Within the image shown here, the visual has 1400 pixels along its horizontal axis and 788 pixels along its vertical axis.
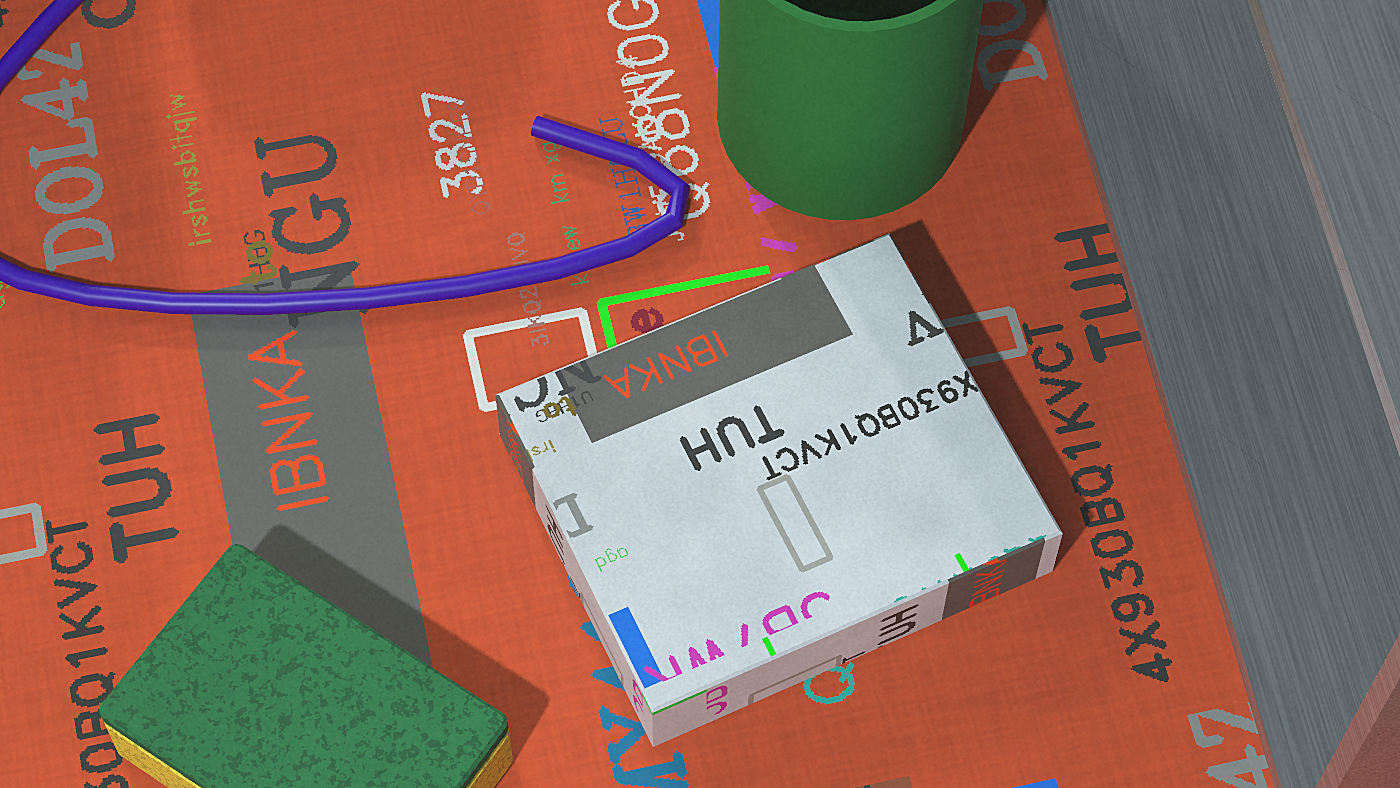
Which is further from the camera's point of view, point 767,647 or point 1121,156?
point 1121,156

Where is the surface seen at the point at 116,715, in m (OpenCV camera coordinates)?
(-0.142, 0.078, 0.748)

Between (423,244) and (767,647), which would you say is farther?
(423,244)

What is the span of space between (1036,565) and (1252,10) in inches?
6.84

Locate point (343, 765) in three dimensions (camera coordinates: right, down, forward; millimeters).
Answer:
(-86, 90, 743)

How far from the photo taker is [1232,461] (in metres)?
0.807

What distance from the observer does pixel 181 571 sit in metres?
0.798

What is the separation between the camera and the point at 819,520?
77.8cm

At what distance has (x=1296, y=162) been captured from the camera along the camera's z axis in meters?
0.849

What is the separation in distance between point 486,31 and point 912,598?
0.721ft

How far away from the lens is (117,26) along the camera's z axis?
87.5 cm

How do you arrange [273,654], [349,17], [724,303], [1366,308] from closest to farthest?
[1366,308] → [273,654] → [724,303] → [349,17]

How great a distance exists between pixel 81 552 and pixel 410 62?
172 mm

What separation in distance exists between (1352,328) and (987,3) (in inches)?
5.66

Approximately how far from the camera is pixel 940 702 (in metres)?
0.783

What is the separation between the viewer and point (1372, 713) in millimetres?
677

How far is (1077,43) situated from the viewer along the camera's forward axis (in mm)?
867
